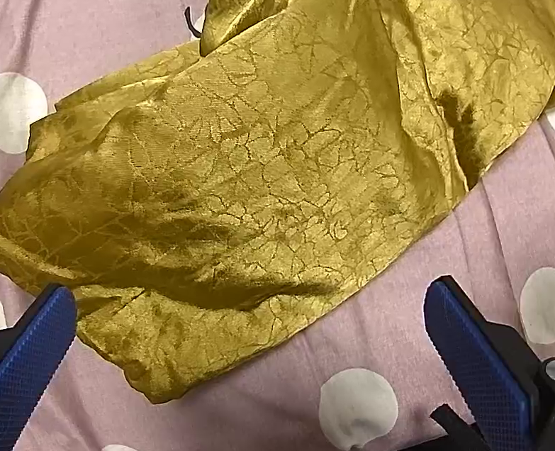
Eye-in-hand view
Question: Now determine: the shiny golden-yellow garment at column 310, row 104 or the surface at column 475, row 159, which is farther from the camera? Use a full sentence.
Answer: Ranking the shiny golden-yellow garment at column 310, row 104 and the surface at column 475, row 159 by depth, the farther comes out as the surface at column 475, row 159.

